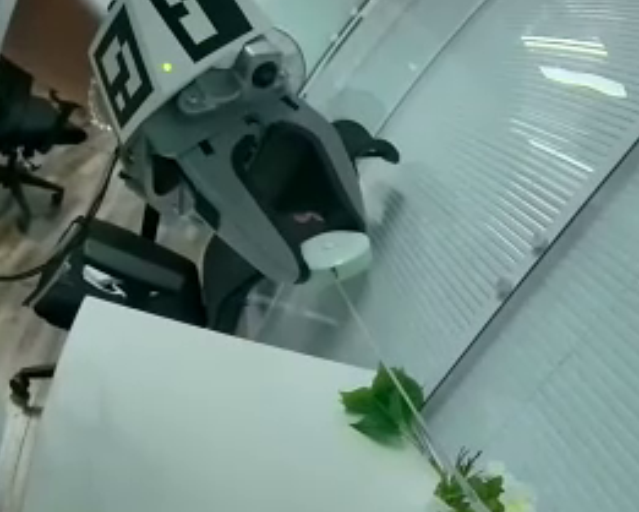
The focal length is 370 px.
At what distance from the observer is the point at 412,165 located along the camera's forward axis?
129.6 cm

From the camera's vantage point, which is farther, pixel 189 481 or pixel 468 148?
pixel 468 148

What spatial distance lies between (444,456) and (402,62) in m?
1.90

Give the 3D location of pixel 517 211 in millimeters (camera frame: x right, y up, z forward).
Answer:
(417, 115, 748)

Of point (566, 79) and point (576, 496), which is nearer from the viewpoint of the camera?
point (576, 496)

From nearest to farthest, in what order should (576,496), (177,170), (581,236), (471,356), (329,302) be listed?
(177,170), (576,496), (581,236), (471,356), (329,302)

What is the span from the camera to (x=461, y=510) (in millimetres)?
409

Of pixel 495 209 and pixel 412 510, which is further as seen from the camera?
pixel 495 209

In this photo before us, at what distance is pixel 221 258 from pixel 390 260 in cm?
54.5

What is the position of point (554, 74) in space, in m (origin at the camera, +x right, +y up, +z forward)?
(0.558, 0.523, 0.844)

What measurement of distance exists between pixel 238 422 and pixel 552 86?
3.330 ft

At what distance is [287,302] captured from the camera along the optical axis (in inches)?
74.01

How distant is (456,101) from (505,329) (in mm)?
902

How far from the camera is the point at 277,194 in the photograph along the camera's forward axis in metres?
0.30

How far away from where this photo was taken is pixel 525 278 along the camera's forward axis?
0.65 metres

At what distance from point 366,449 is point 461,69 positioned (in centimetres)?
134.0

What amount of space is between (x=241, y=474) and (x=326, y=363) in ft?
1.10

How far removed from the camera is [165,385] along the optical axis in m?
0.54

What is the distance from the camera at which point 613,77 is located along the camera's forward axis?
0.66m

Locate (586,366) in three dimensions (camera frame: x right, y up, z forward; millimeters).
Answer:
(409, -164, 461)

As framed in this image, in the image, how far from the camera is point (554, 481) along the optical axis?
42.3 cm

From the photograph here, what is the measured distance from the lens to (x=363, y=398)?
644 millimetres

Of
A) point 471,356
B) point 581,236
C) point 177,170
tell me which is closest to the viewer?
point 177,170
